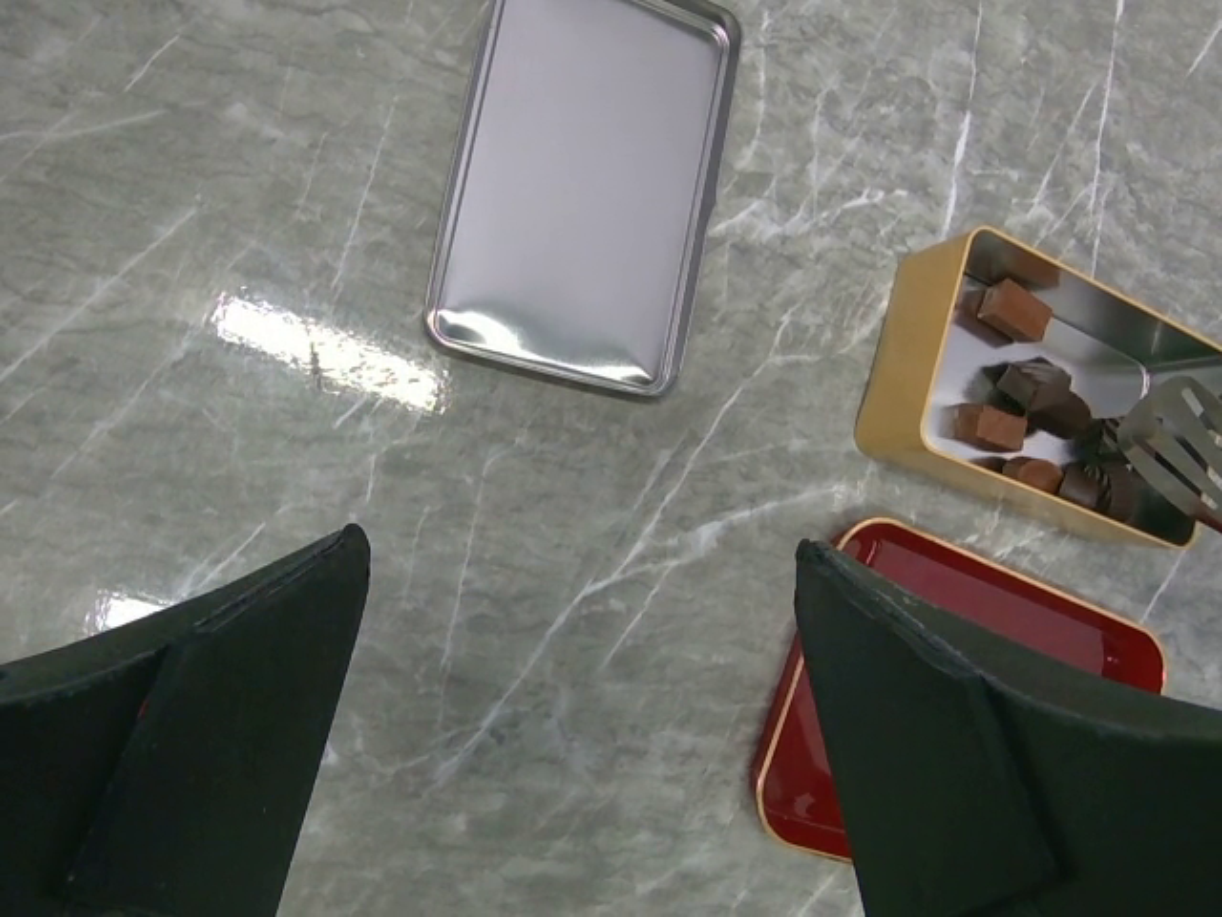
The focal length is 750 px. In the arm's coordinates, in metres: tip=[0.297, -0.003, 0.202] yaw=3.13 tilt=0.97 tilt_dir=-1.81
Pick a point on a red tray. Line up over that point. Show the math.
Red tray: at (1007, 602)
Going straight down, the gripper lands at: (458, 522)
Error right in the image ≈ 0.306 m
Error up in the image ≈ -0.043 m
Image right, in the arm's axes = (cos(yaw), sin(yaw)) = (cos(3.13), sin(3.13)) = (-1.000, 0.012)
Image up, in the arm's axes = (-sin(yaw), cos(yaw)) = (-0.012, -1.000)
Move = error right * image right + error up * image up = 0.306 * (-1.000, 0.012) + (-0.043) * (-0.012, -1.000) = (-0.305, 0.047) m
New position = tip + move = (0.297, -0.003) + (-0.305, 0.047) = (-0.008, 0.044) m
Length of the move = sqrt((-0.305)^2 + 0.047^2) = 0.309 m
Lined up already (within 0.02 m)? 0.309 >= 0.02, so no
